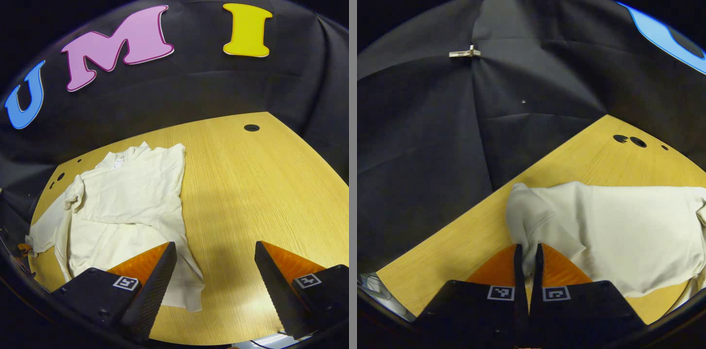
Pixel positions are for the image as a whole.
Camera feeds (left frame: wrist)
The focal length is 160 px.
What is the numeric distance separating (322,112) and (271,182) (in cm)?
46.7

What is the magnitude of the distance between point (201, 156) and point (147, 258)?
339 millimetres

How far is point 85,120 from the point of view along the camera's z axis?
1.641 feet

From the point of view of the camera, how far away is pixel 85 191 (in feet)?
1.375

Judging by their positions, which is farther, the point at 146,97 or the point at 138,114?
the point at 138,114

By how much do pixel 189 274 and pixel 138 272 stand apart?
0.469ft

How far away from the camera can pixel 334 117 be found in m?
0.307

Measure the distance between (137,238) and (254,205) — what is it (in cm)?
23.4

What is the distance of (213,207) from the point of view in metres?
0.282

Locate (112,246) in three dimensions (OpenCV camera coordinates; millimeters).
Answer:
(-136, 159, 270)

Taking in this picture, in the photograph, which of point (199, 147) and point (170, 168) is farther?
point (199, 147)

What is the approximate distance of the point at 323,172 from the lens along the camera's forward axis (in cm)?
24.0

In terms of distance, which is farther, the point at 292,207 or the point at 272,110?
the point at 272,110

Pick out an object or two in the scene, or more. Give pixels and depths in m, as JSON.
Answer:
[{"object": "garment", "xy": [127, 199], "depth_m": 0.349}, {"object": "table", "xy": [268, 194], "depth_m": 0.262}]

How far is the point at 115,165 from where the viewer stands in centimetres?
48.9

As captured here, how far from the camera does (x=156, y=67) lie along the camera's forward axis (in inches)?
14.54

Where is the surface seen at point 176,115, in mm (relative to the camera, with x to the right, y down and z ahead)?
(-1, -253, 551)

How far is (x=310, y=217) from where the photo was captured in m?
0.191
